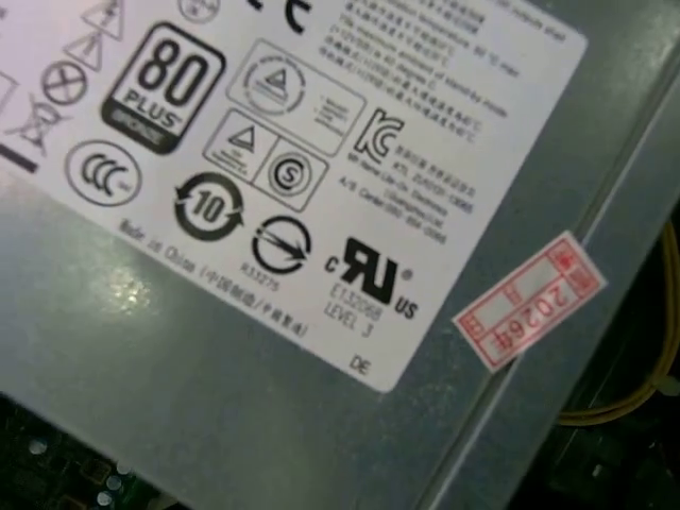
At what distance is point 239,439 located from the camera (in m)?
0.041

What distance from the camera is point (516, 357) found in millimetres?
42

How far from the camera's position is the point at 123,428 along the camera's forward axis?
0.135 feet

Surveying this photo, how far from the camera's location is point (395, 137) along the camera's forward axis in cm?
4.3

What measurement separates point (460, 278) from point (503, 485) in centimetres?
2.1

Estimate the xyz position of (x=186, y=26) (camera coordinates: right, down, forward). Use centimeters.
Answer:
(-1.6, -2.4, 4.3)

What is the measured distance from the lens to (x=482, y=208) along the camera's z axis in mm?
43

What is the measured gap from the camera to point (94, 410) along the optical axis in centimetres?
4.1

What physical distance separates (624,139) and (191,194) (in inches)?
1.77

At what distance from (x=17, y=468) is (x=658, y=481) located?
0.923 ft

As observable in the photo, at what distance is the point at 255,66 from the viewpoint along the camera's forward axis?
0.140 ft

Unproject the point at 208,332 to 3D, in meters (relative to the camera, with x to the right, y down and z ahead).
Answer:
(-0.013, 0.007, 0.042)

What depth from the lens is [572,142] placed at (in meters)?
0.043

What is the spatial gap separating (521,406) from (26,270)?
51 mm

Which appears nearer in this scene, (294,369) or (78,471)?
(294,369)

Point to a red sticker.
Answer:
[528, 301]

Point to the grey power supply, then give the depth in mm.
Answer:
[267, 415], 42 mm

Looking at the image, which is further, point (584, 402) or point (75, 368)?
point (584, 402)

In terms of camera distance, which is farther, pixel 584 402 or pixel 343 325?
pixel 584 402
